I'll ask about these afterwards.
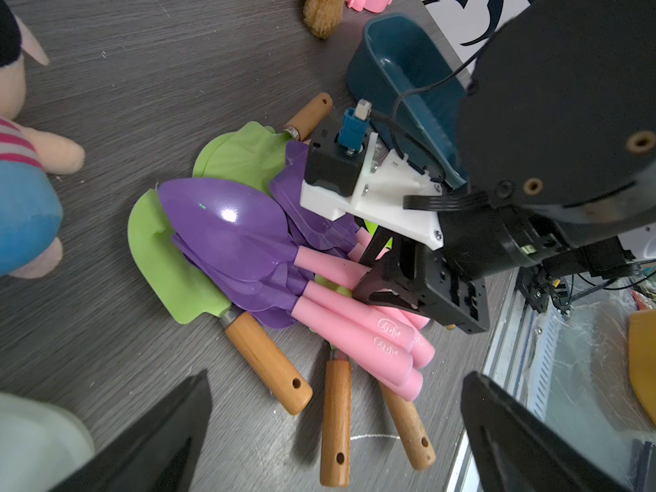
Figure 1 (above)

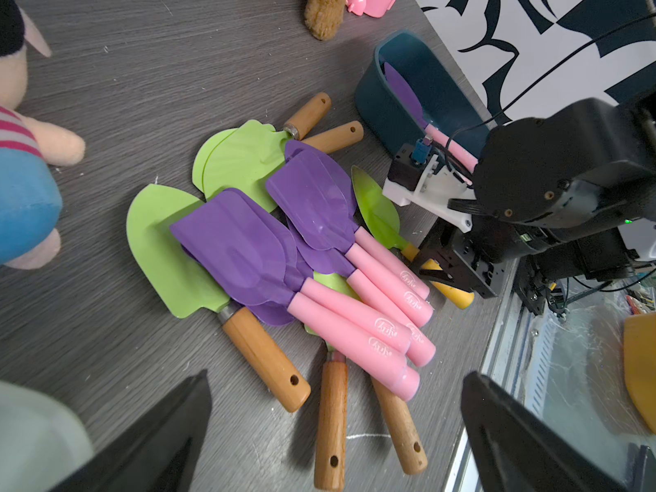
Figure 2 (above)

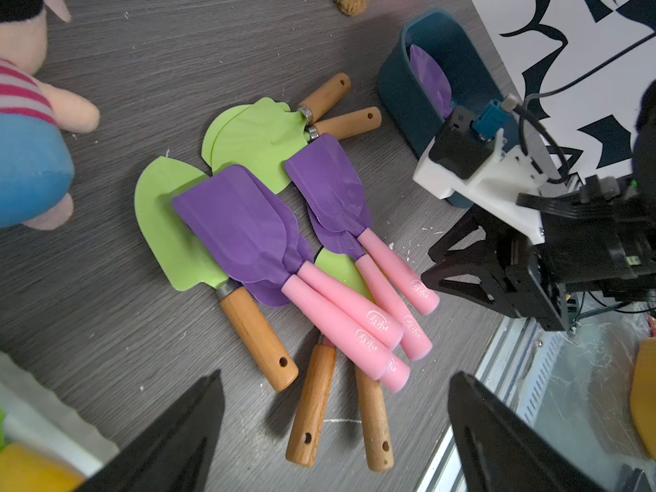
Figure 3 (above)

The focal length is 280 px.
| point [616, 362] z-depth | 0.539 m |
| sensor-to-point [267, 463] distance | 0.222 m |
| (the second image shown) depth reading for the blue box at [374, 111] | 0.349 m |
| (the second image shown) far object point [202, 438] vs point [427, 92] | point [427, 92] |
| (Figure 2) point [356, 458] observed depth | 0.242 m |
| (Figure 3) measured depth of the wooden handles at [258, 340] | 0.208 m |
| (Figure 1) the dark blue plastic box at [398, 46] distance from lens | 0.408 m |
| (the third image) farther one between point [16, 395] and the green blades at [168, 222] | the green blades at [168, 222] |
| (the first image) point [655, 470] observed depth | 0.468 m |
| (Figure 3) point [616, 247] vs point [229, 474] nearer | point [616, 247] |
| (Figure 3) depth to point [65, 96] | 0.172 m |
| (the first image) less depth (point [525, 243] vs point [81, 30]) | point [525, 243] |
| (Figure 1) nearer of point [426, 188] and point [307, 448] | point [426, 188] |
